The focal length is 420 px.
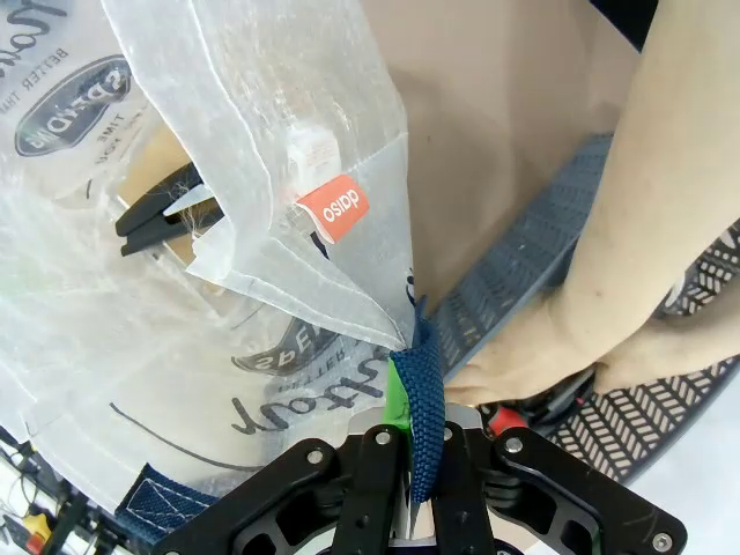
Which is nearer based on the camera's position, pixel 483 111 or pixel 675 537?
pixel 675 537

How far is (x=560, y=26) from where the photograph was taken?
29.4cm

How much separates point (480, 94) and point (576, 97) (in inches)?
3.48

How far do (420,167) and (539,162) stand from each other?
103mm

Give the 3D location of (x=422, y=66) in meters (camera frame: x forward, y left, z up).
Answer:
(0.310, -0.037, 0.179)

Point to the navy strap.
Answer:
[419, 399]

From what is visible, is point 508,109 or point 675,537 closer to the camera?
point 675,537

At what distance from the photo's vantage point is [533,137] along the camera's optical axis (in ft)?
1.057

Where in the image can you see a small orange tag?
(335, 206)

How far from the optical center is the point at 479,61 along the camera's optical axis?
30.6cm

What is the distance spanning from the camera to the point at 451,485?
85mm

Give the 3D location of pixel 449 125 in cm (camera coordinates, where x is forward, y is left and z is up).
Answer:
(32.1, -5.9, 13.0)

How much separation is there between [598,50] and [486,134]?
141 millimetres

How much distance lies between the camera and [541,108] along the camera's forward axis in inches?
12.41

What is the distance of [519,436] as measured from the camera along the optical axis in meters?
0.098

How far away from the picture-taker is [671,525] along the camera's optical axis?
6.0 centimetres

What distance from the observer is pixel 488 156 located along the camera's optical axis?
328mm

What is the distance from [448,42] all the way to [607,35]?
0.506 feet
